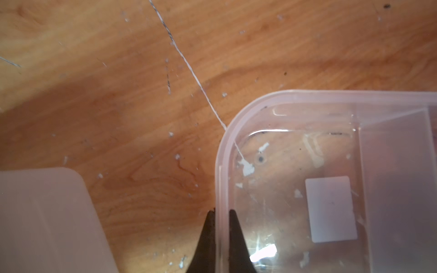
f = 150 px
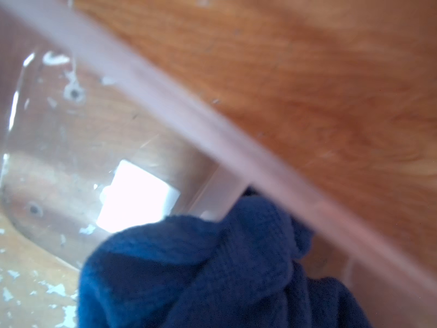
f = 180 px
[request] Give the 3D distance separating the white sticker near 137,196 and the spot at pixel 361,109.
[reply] 11.5 centimeters
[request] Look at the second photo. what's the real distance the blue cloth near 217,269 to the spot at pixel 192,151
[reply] 5.1 centimeters
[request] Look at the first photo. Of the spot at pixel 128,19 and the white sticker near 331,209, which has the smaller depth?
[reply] The white sticker near 331,209
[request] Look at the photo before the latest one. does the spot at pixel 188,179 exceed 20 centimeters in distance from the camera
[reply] No
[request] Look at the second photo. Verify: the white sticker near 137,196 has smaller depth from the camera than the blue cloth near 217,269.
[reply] No
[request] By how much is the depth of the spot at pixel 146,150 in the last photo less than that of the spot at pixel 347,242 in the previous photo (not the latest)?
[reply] 2.4 centimeters
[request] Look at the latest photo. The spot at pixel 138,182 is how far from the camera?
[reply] 9.8 centimeters
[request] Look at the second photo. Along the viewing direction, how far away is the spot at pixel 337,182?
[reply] 9.3 centimeters
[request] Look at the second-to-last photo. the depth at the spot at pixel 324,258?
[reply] 11.6 centimeters
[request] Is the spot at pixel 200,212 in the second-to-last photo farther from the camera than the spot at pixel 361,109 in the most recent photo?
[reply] Yes
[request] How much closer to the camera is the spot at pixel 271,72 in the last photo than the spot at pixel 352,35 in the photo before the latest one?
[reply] 5.5 centimeters
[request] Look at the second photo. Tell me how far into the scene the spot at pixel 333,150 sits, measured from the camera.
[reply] 8.9 centimeters
